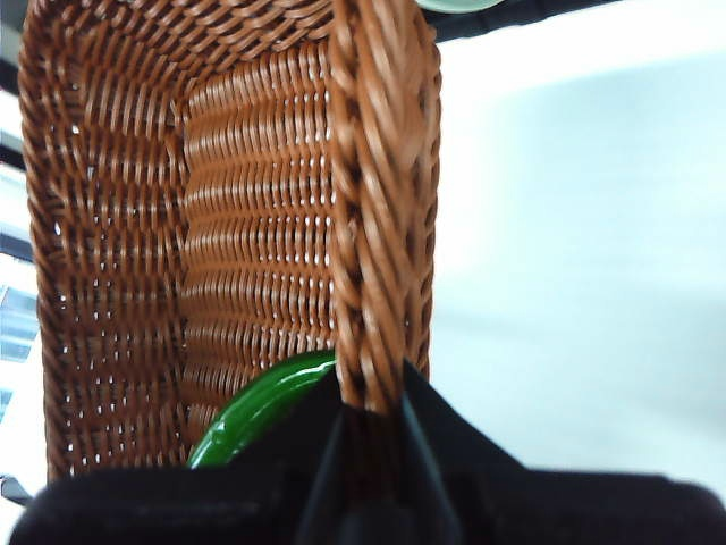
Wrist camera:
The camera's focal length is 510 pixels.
Is the spot at [199, 275] or is the cucumber at [256, 409] the farther one from the camera?
The spot at [199, 275].
Say the depth of the spot at [93, 403].
Approx. 0.235 m.
What's the depth of the spot at [539, 91] in this frame?
Approx. 0.404 m.
please estimate depth for the spot at [104, 434]
Approx. 0.236 m.
Is the distance from the camera to the spot at [317, 127] smaller than the distance from the camera to the spot at [204, 338]?
Yes.
What's the as-the-crow-flies distance from the spot at [204, 338] to the cucumber at [256, 409]?
Approx. 0.106 m.
Now find how far the spot at [199, 275] is from the spot at [539, 91].
Approx. 0.299 m.
What depth would a depth sensor at the camera report for the spot at [150, 447]?
Approx. 0.249 m.
